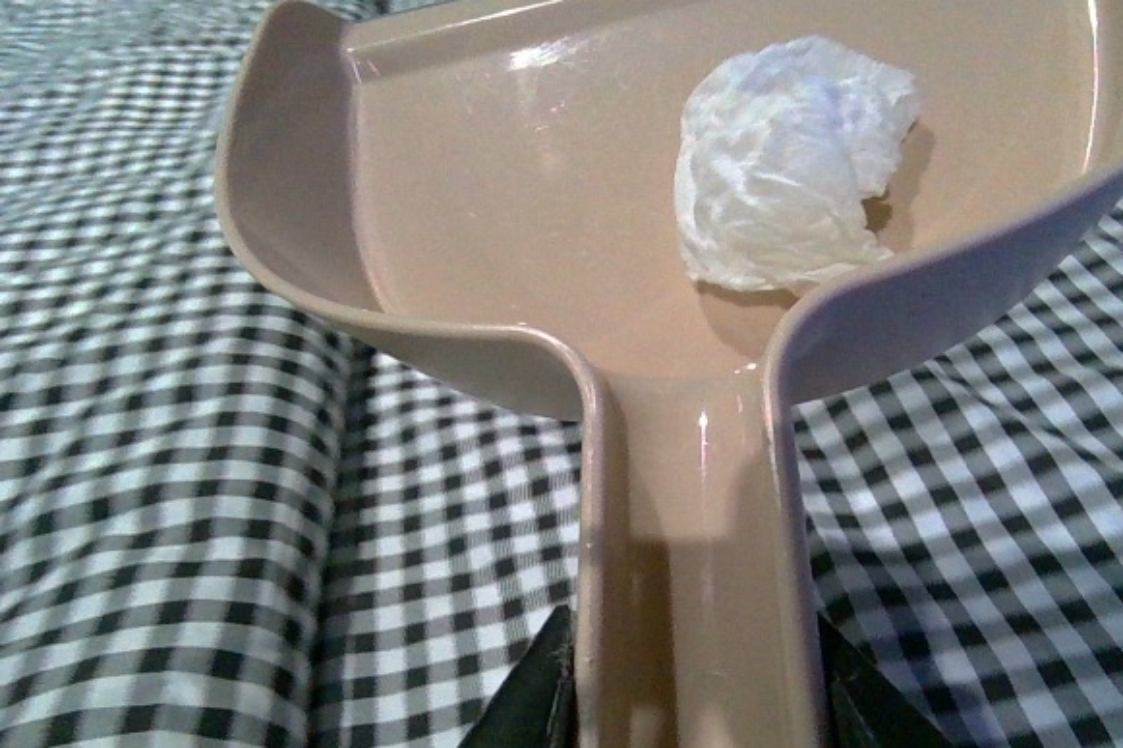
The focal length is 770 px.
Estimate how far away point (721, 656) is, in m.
0.09
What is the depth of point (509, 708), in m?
0.08
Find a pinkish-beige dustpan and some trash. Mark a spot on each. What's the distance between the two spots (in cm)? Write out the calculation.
Pinkish-beige dustpan: at (520, 207), depth ≈ 20.1 cm
Trash: at (789, 161), depth ≈ 14.9 cm
Difference across the image ≈ 5.9 cm
Depth difference = 20.1 - 14.9 = 5.2 cm
Total distance = √(difference across the image² + depth difference²) = √(5.9² + 5.2²) = 7.9 cm
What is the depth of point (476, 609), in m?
0.32
